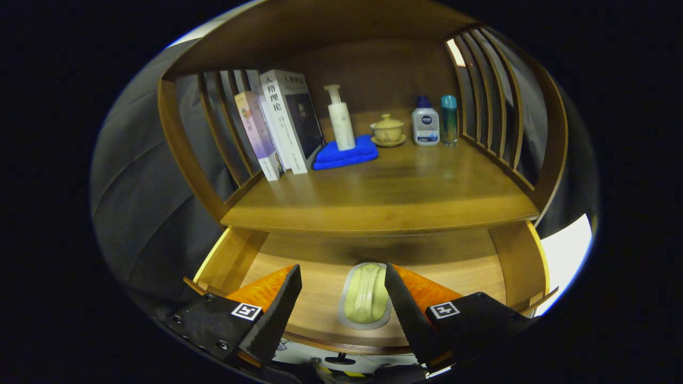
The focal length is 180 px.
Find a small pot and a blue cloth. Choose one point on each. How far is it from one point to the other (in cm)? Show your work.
Small pot: at (387, 128), depth ≈ 34.9 cm
Blue cloth: at (333, 158), depth ≈ 35.4 cm
Gap in the image plane ≈ 14.3 cm
Depth gap = 35.4 − 34.9 = 0.5 cm
Distance = √(gap in the image plane² + depth gap²) = √(14.3² + 0.5²) = 14.3 cm
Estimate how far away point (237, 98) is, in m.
0.241
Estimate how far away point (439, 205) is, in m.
0.202
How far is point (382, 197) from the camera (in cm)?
24.3
